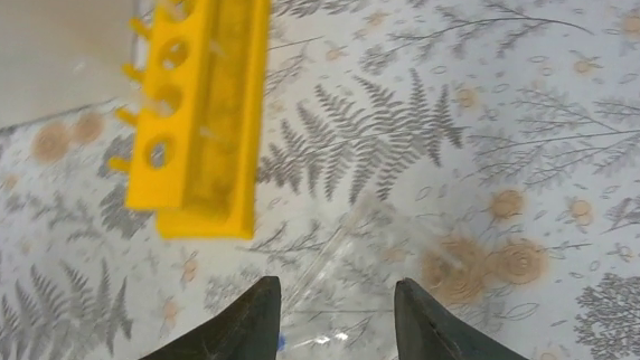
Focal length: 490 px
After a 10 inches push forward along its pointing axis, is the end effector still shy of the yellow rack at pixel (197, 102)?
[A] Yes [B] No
B
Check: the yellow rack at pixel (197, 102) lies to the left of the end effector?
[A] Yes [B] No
A
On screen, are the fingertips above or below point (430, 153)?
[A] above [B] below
B
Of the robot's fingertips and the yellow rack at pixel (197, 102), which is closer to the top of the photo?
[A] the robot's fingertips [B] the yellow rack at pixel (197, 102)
B
